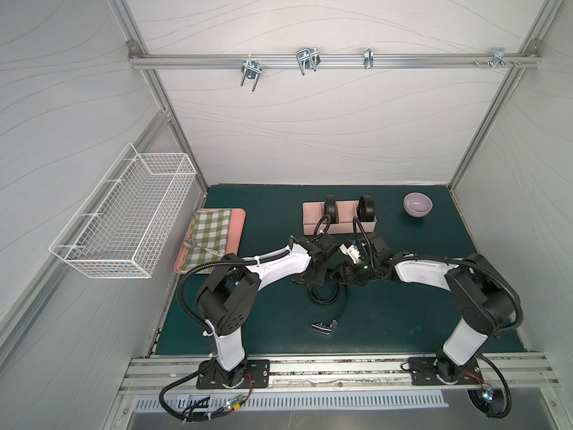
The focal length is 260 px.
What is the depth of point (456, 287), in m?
0.492
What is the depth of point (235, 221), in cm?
110.2
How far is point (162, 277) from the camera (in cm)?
93.8
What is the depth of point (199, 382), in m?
0.733
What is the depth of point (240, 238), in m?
1.047
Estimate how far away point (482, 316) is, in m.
0.469
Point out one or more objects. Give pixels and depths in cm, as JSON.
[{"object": "black leather belt", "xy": [329, 208], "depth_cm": 98.5}, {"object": "white cartoon handle spoon", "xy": [189, 243], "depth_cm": 100.1}, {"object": "purple small bowl", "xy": [415, 204], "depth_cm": 113.8}, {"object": "aluminium base rail", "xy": [154, 373], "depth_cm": 76.1}]
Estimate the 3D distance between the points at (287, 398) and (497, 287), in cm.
60.2
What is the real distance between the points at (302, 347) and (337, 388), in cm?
14.8
